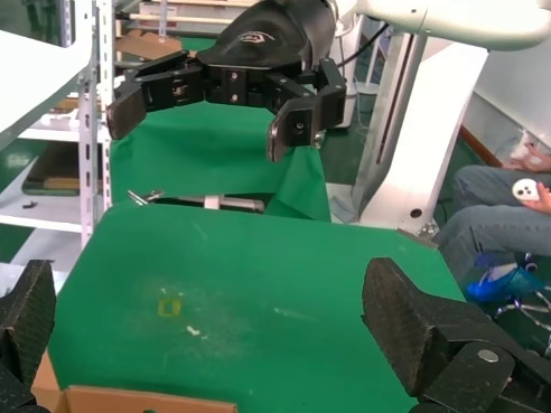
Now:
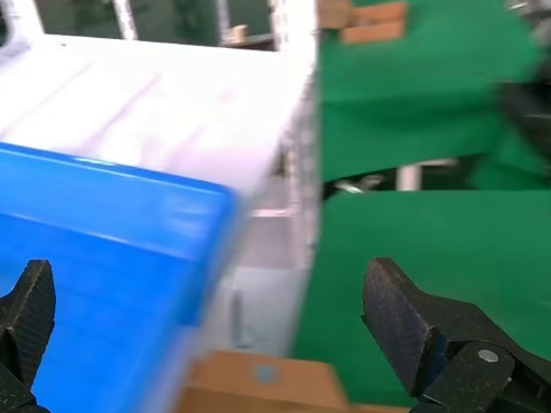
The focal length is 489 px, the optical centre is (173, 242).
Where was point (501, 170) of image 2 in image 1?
[284, 209]
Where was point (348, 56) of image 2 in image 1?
hidden
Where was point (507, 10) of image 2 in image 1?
hidden
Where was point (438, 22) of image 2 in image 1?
hidden
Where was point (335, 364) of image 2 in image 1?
[74, 351]
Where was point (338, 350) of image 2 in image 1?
[81, 339]
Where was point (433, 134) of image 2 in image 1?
[232, 170]
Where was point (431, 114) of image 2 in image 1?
[230, 151]
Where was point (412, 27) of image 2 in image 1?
hidden
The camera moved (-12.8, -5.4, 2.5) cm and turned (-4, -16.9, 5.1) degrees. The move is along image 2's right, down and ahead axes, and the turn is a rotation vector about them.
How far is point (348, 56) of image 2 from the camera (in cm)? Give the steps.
In image 1: hidden, so can't triangulate
Depth: about 136.5 cm
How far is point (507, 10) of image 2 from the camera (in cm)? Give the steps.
In image 1: hidden, so can't triangulate
Depth: about 138.5 cm
